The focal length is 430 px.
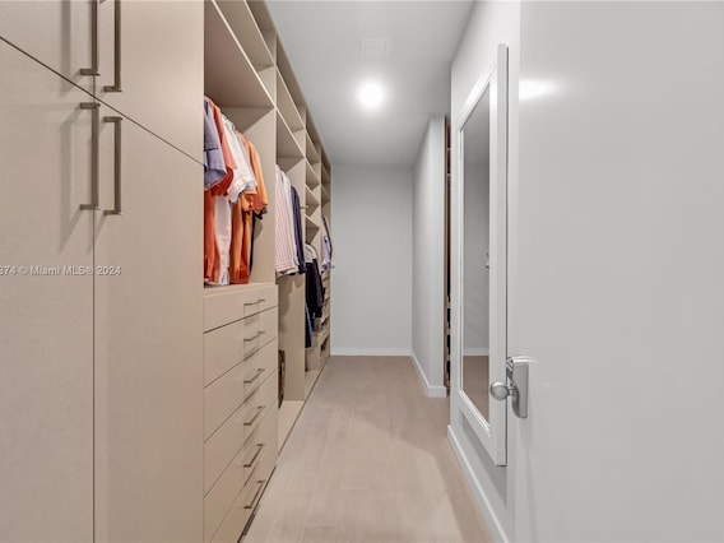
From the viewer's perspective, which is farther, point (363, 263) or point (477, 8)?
point (363, 263)

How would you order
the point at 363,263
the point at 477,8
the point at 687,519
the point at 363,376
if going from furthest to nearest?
the point at 363,263
the point at 363,376
the point at 477,8
the point at 687,519

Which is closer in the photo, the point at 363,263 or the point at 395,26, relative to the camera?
the point at 395,26

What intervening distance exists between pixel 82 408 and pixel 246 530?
4.26 ft

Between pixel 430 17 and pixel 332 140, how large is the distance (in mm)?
2346

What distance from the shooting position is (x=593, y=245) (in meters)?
0.56

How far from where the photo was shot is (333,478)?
2232mm

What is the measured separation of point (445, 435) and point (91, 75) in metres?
2.72

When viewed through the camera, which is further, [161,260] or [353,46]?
[353,46]

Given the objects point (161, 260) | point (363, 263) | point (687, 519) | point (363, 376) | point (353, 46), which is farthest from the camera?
point (363, 263)

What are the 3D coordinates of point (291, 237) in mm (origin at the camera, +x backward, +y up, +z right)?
(-2674, 209, -437)

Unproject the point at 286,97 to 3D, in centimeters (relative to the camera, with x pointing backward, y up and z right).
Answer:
(-277, 112, -49)

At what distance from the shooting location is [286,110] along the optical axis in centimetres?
295

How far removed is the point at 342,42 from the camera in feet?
8.66

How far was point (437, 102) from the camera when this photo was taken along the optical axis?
3.50 m

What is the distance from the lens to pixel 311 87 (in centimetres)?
327

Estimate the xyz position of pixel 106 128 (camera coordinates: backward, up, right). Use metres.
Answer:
(-0.83, 0.27, -0.49)

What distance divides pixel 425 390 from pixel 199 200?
10.1ft

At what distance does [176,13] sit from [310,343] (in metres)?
2.75

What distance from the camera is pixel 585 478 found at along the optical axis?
573mm

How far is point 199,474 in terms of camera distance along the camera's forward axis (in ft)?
4.17

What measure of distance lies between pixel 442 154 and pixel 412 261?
1.96m

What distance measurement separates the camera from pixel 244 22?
1.88 metres
